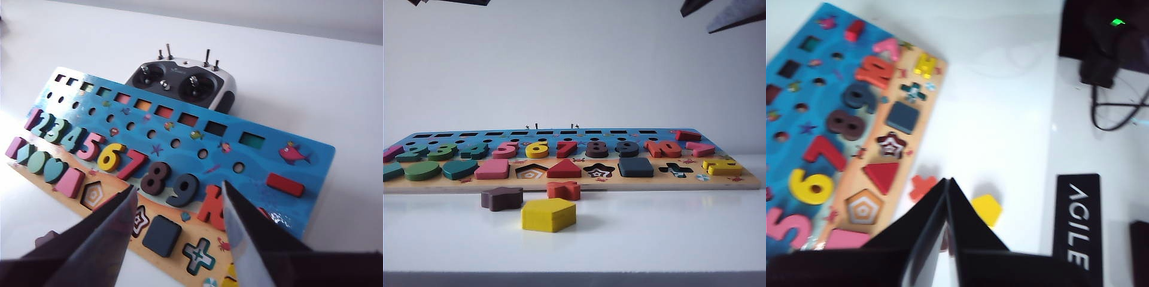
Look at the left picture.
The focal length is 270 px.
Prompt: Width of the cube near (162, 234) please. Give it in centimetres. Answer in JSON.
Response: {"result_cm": 3.4}

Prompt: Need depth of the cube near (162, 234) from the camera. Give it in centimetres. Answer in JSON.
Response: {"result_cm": 27.8}

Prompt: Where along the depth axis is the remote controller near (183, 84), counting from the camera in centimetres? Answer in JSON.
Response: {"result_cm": 37.5}

